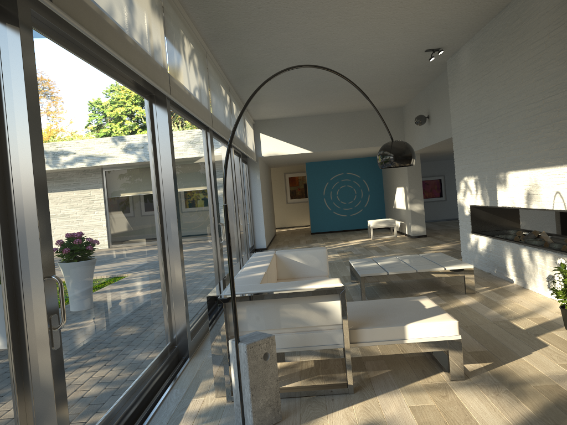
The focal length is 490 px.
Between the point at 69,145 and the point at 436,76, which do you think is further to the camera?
the point at 436,76

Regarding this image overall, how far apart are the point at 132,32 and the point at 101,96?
0.49 metres

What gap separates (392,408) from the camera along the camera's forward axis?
2.72m

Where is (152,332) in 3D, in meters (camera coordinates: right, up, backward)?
(-0.92, -0.89, -3.45)

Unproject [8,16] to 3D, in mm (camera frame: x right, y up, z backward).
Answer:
(-1114, 766, -1985)

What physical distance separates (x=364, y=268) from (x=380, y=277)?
44 cm

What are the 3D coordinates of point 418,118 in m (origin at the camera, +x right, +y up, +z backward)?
(2.52, 1.63, -9.14)

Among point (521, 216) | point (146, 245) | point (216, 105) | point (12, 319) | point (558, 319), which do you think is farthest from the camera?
point (521, 216)

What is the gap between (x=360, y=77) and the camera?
797cm

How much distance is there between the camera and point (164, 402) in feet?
10.1

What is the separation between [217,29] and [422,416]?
4.22 metres

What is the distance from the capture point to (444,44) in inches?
256

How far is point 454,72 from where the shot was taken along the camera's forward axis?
23.3 ft

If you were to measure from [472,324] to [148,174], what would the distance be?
295 cm

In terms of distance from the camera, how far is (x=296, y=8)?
15.8ft

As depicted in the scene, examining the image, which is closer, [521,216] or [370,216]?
[521,216]

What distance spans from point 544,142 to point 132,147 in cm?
379

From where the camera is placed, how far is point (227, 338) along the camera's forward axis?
303 cm

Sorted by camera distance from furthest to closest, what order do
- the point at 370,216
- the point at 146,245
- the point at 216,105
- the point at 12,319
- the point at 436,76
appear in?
1. the point at 370,216
2. the point at 436,76
3. the point at 216,105
4. the point at 146,245
5. the point at 12,319

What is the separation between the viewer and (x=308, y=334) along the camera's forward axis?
3.05 metres

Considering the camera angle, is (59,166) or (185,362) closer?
(59,166)

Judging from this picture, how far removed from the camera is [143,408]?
302 centimetres

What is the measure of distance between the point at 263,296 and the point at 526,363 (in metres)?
1.79
